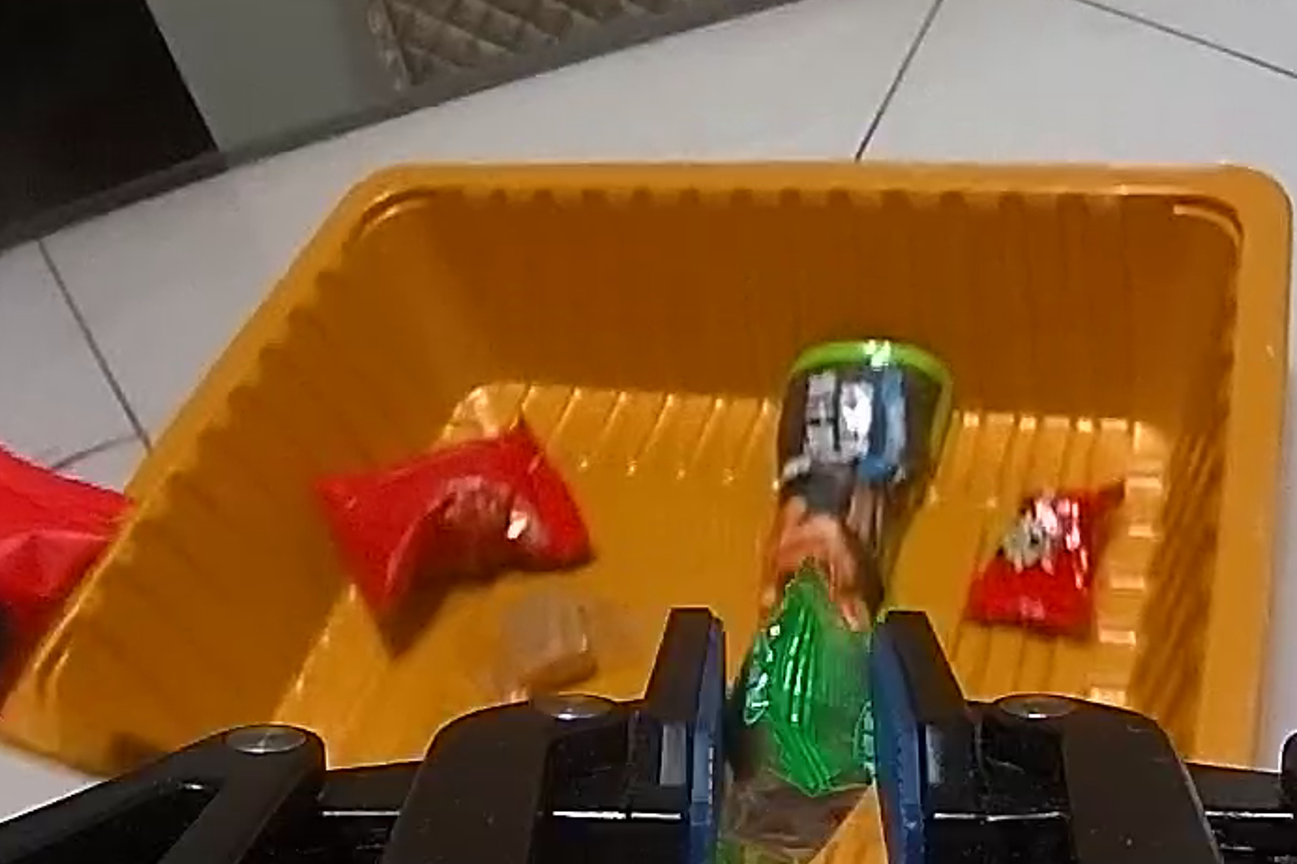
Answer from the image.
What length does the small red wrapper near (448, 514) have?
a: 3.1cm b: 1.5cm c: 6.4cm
c

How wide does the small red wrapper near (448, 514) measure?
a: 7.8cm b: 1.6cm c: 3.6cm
c

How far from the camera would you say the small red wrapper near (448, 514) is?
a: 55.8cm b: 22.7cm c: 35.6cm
c

